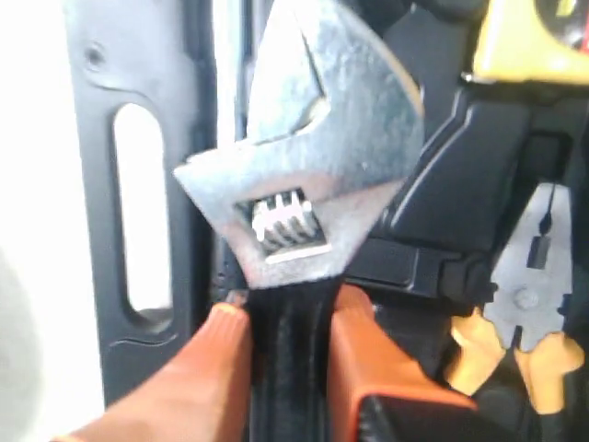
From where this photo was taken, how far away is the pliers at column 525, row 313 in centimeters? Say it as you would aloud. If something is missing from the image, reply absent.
Sixteen centimetres.
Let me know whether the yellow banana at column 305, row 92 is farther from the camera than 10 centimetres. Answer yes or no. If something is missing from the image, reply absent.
absent
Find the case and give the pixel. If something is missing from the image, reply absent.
column 93, row 175
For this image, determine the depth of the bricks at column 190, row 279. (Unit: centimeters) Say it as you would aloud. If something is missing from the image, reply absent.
absent
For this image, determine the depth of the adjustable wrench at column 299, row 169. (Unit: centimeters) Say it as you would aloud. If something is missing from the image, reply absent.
Nine centimetres.
